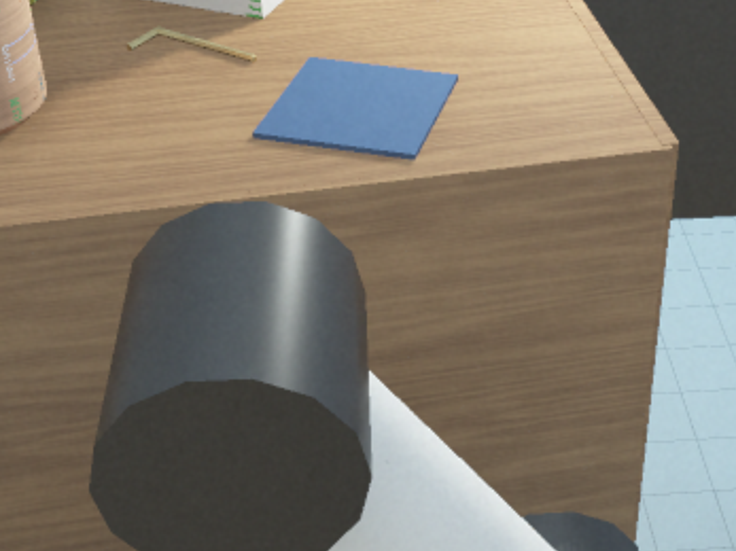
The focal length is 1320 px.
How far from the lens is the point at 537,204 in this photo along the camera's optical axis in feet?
1.87

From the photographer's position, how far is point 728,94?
4.677 feet

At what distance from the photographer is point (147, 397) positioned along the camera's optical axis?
36.5 cm

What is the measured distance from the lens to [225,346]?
0.37 metres

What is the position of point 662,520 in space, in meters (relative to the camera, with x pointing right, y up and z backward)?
(0.187, -0.155, -0.829)

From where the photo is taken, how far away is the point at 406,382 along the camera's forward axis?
0.62m

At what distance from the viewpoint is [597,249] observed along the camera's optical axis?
59.1 cm

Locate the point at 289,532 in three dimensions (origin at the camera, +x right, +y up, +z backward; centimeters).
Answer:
(-2.3, -7.7, -39.9)

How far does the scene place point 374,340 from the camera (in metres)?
0.60

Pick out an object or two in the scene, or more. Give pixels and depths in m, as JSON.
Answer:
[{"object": "tile", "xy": [359, 109], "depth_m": 0.596}]

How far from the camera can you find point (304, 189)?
1.803 feet
